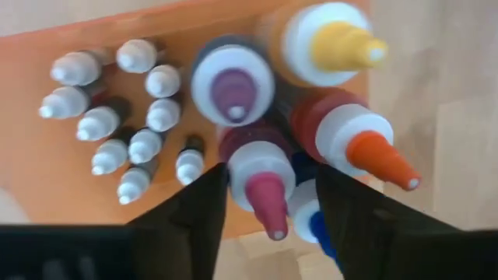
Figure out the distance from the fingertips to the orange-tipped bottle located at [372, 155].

That's about 42mm.

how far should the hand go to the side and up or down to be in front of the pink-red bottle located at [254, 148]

Shift it 8mm left and 16mm up.

